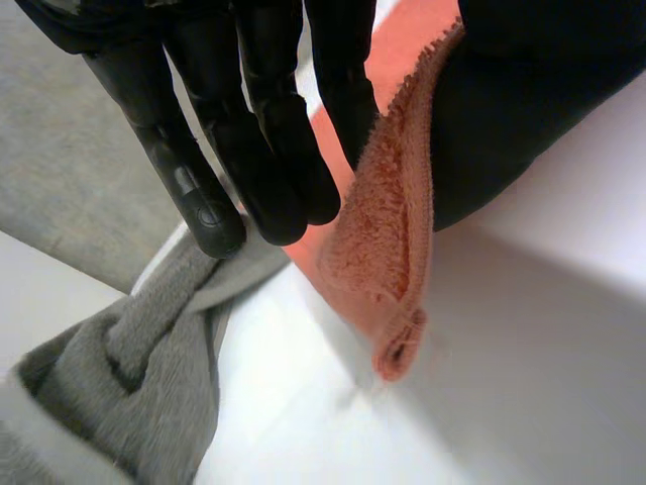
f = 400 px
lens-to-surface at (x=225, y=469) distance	0.23 m
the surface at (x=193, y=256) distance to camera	0.34 m
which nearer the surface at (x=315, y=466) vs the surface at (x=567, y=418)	the surface at (x=567, y=418)
